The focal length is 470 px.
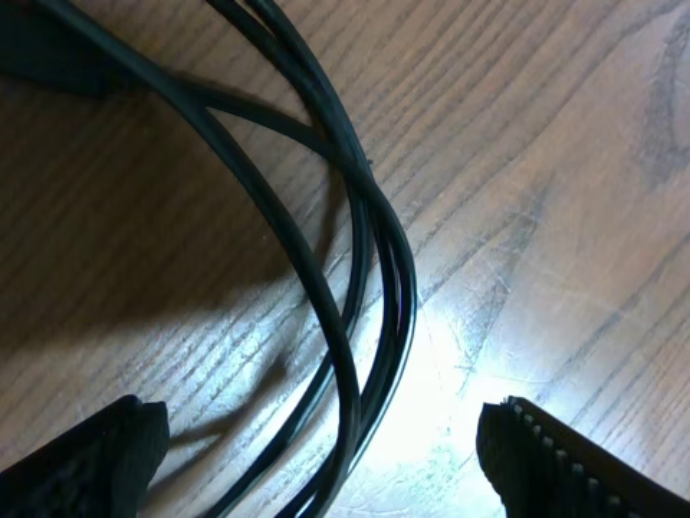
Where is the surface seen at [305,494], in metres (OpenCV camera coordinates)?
(-0.013, 0.075, 0.148)

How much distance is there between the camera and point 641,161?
0.17 m

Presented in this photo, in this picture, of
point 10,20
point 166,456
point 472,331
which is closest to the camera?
point 10,20

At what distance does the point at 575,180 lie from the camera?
0.536ft

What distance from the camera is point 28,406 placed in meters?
0.12

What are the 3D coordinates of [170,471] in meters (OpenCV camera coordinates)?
(-0.051, 0.062, 0.134)

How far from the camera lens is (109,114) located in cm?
11.3

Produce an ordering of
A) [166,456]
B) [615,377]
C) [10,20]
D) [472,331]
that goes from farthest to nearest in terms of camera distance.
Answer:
[615,377] → [472,331] → [166,456] → [10,20]

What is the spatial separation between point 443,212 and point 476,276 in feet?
0.08

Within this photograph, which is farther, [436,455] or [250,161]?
[436,455]

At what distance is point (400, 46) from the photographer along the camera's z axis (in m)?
0.13

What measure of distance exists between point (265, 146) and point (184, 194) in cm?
2.5

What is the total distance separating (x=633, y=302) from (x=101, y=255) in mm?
186

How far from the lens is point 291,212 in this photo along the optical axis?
132 millimetres

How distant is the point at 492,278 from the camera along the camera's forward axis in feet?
0.52

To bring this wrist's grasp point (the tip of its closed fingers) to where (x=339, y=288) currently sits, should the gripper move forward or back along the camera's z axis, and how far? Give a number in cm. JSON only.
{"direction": "forward", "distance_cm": 4.7}

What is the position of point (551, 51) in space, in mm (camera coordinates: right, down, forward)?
(66, -66, 151)

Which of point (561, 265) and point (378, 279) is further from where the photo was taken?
point (561, 265)

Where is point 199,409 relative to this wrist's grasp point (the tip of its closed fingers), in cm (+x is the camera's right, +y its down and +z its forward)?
(-3.7, 1.0, 3.9)

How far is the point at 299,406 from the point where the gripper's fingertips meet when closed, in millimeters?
49

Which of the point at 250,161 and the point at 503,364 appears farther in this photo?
the point at 503,364

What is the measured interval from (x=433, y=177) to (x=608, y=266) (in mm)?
81

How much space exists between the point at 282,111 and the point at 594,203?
0.12 meters

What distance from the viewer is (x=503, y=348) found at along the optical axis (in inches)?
6.54

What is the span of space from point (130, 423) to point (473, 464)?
0.424ft

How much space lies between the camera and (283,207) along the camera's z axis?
12.6cm

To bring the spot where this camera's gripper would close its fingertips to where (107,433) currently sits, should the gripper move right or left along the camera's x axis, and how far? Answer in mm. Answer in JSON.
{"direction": "left", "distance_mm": 36}
